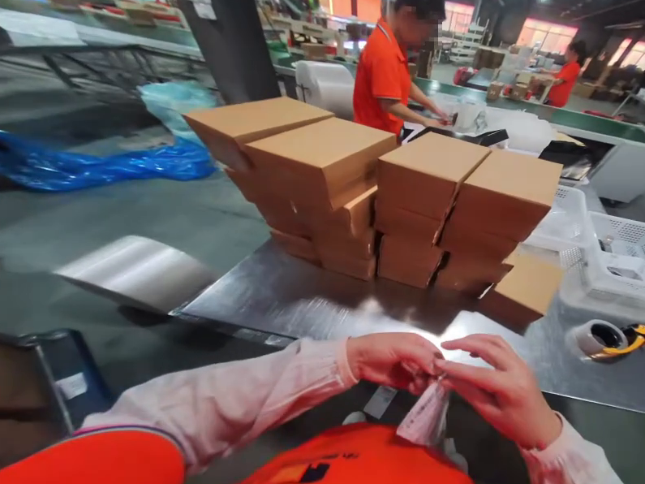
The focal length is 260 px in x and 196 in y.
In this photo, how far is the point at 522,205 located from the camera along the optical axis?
0.294m

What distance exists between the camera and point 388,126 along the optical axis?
1.334 meters

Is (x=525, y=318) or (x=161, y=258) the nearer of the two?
(x=525, y=318)

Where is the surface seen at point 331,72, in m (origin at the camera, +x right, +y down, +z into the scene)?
(0.049, -1.411, 1.718)

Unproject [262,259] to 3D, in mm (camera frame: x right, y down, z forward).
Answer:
(-149, 64, 835)

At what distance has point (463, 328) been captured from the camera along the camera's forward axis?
0.565 meters

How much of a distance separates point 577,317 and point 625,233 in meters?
0.503

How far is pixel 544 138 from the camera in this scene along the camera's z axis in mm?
1185

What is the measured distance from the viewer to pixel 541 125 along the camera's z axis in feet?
4.033

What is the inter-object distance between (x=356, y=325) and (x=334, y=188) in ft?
1.382

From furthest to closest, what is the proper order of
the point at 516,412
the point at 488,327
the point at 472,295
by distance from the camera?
1. the point at 472,295
2. the point at 488,327
3. the point at 516,412

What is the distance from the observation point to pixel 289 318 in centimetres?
69.5

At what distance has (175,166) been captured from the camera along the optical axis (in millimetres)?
2625

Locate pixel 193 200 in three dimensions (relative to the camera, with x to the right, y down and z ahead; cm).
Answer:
(-83.4, -39.6, 236.2)

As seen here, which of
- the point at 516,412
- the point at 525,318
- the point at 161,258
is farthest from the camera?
the point at 161,258

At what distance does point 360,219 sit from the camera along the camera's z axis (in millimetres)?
528

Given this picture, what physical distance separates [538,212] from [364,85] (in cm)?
122.7

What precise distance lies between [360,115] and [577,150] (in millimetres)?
1012

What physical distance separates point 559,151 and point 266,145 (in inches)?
40.92

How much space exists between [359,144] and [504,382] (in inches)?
17.82

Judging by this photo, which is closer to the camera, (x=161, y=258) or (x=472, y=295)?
(x=472, y=295)

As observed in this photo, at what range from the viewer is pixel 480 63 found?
4.909 m
